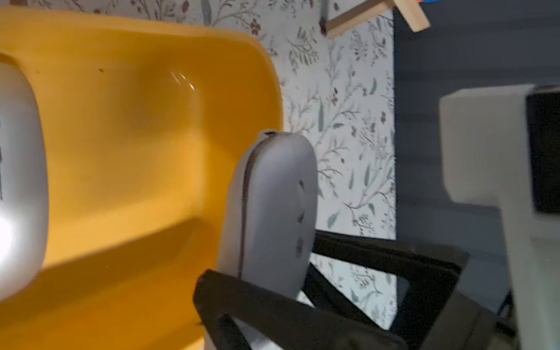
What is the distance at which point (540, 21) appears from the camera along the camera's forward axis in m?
0.652

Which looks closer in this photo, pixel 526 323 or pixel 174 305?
pixel 526 323

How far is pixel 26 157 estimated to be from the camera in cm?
19.1

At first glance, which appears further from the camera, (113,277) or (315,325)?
(113,277)

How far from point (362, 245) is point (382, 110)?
1.466 feet

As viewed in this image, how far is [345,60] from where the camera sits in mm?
555

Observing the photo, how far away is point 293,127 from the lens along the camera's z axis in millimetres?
467

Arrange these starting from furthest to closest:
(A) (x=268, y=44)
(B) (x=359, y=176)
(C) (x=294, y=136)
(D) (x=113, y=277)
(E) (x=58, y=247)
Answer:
(B) (x=359, y=176) > (A) (x=268, y=44) > (D) (x=113, y=277) > (E) (x=58, y=247) > (C) (x=294, y=136)

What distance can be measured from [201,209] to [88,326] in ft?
0.396

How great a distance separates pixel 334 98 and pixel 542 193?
1.319 ft

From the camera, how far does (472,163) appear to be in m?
0.151

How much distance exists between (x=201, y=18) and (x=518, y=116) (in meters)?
0.242

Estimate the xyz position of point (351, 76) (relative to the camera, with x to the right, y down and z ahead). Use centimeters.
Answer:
(7.7, -10.9, 57.1)

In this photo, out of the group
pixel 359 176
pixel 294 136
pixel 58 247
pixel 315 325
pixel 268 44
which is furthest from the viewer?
pixel 359 176

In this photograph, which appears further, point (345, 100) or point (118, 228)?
point (345, 100)

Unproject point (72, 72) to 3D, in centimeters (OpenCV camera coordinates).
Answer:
(-11.4, -5.3, 23.3)

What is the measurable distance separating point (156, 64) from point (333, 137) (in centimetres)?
28.9

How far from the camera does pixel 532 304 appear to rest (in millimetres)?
151

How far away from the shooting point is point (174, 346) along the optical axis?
0.805ft

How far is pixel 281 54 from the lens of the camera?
1.431ft

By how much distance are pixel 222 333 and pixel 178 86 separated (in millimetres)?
181

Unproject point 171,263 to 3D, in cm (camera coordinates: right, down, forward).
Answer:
(-7.4, 5.7, 31.5)

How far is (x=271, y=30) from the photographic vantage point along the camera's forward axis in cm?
41.9
